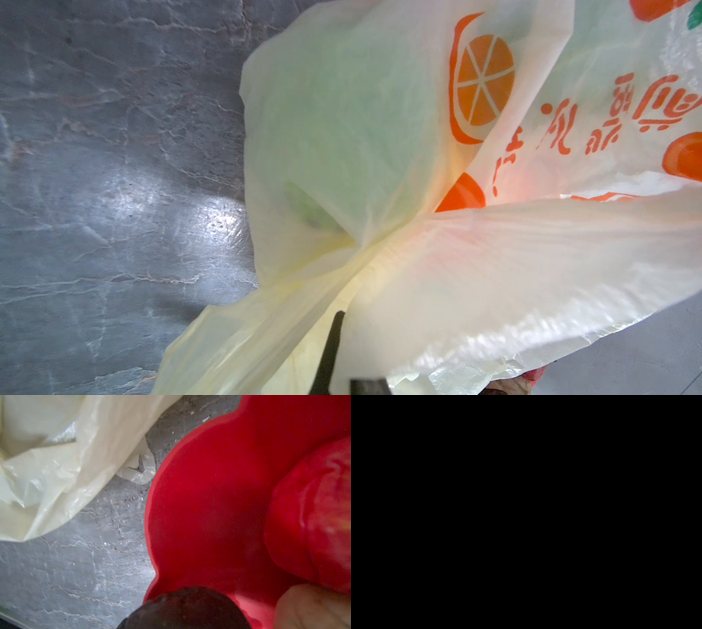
Tell me the horizontal and vertical moves to align the end effector with the red apple @ x=350, y=515. Report lengths in inches. Tell me briefly. You'd go 2.3 inches right and 2.7 inches up.
The red apple @ x=350, y=515 — depth (inches)? Tell me briefly. 2.2 inches or so.
